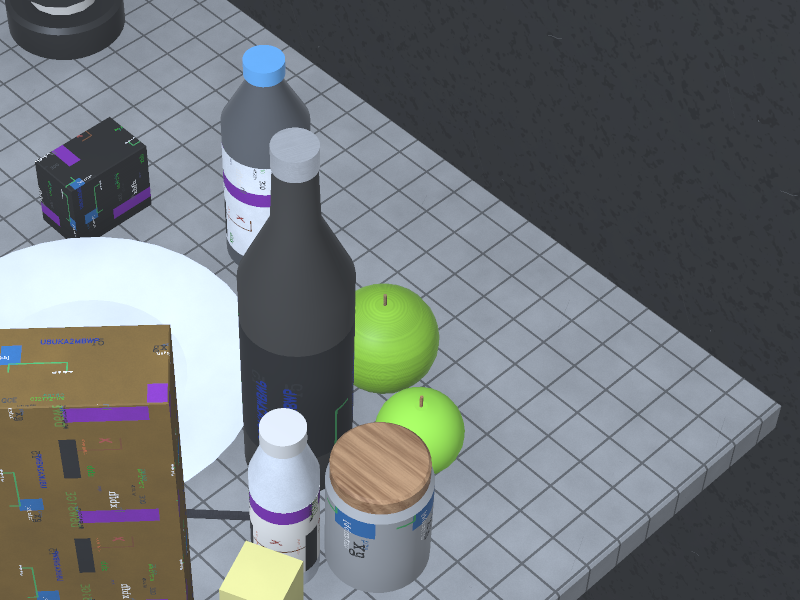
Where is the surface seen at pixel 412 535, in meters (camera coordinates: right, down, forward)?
(0.008, 0.152, 1.284)

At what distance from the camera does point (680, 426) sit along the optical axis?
1.430m

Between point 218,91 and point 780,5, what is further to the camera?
point 218,91

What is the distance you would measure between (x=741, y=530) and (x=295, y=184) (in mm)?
792

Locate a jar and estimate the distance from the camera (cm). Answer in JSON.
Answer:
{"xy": [379, 507], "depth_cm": 125.3}

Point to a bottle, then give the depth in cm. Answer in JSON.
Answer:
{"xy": [297, 307], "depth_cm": 123.6}

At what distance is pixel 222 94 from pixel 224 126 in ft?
0.738

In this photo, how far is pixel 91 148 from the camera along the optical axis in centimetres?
150.6

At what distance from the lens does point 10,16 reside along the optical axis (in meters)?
1.656

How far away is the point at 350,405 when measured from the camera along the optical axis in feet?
4.417

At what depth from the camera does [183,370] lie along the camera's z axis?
144.4 cm

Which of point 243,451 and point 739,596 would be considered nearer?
point 243,451

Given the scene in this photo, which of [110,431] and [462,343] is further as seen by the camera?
[462,343]

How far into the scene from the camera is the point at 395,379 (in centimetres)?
140.1

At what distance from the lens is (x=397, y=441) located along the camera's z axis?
1.281m

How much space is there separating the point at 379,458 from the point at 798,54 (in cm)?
44.6

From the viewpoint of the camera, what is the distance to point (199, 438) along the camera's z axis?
139.4 cm

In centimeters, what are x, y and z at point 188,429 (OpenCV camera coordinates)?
(-14.9, 9.1, 140.1)

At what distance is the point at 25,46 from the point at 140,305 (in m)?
0.307
